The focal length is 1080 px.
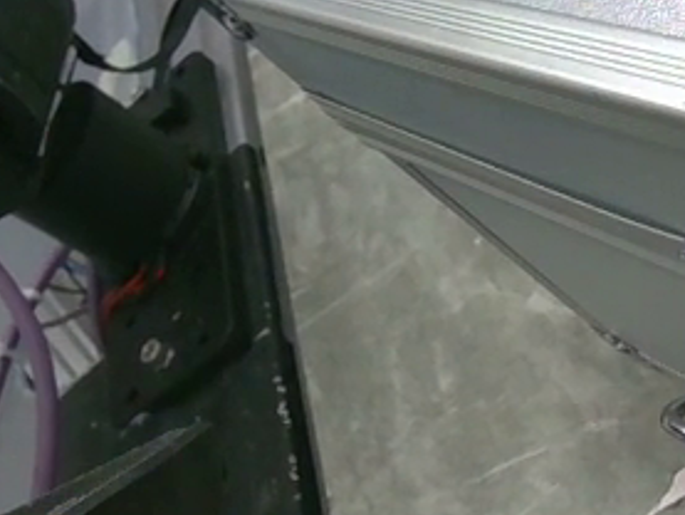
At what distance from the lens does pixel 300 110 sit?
0.489 meters

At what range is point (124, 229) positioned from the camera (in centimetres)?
47.0

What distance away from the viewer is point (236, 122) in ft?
1.678

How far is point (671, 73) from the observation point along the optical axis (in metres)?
0.109

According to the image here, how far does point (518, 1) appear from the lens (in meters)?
0.133

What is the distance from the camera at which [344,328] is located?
0.392 meters

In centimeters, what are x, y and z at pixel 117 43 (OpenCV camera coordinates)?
(-12.2, -12.0, 65.2)

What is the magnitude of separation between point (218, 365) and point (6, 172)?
0.337 ft

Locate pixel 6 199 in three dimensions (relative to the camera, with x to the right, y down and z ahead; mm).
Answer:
(-122, -21, 434)

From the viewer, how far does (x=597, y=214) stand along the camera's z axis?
0.491 ft

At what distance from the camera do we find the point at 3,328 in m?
0.569

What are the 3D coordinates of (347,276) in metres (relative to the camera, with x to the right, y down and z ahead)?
(0.004, 0.007, 0.405)

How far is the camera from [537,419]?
0.308 meters
